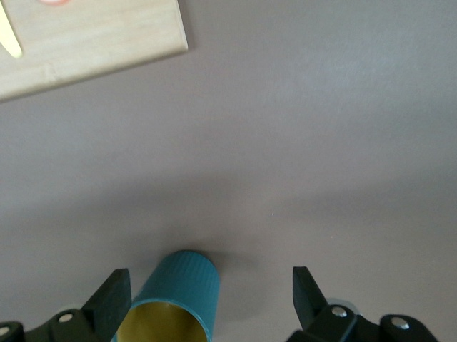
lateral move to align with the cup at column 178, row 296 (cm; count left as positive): +3.2
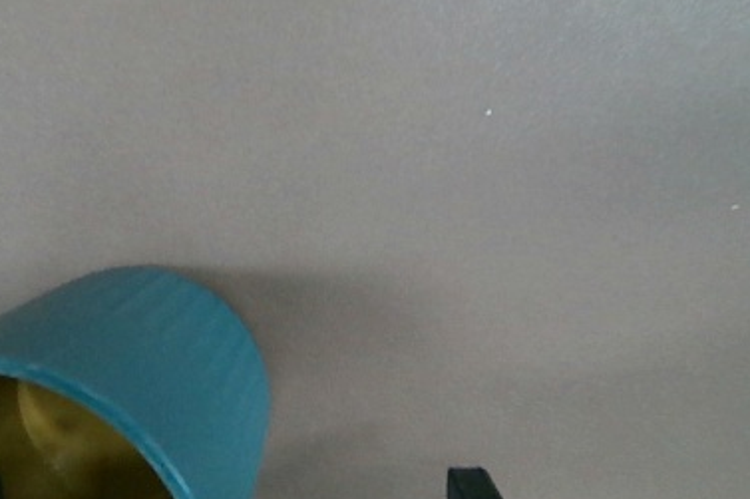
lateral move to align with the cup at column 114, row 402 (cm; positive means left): +1.6
